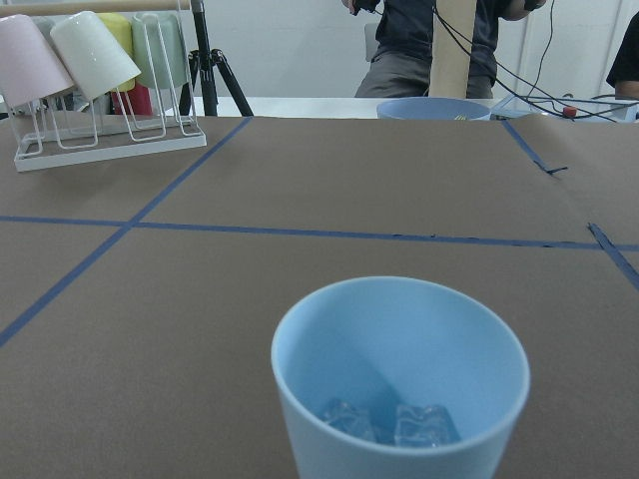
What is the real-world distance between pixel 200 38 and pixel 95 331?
0.726 metres

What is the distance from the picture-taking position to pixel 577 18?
229.3 cm

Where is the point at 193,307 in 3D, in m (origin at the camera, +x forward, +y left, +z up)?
(0.305, 0.083, -0.043)

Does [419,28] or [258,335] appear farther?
[419,28]

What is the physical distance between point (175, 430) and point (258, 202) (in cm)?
27.0

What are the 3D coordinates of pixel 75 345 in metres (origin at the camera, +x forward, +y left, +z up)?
(0.275, 0.145, -0.061)

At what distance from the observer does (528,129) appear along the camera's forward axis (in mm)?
660

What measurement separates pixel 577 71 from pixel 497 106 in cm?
165.8

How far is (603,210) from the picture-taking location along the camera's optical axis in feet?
1.396

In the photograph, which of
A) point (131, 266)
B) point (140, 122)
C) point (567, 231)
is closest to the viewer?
point (131, 266)

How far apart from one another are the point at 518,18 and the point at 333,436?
1.682 metres

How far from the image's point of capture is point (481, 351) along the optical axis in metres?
0.161

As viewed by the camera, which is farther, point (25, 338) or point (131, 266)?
point (131, 266)

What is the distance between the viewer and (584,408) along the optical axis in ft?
0.740

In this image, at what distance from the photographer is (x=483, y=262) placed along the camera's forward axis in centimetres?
34.7

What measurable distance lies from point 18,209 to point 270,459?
0.392 m

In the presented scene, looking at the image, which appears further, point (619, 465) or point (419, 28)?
point (419, 28)

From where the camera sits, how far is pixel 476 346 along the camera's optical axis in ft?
0.535

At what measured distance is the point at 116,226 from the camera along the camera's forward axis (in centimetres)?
41.6

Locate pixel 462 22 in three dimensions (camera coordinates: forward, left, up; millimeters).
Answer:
(1182, -364, 560)

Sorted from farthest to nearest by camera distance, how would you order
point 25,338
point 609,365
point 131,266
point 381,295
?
1. point 131,266
2. point 25,338
3. point 609,365
4. point 381,295

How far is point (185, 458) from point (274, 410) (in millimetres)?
46

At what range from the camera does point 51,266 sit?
1.166 feet
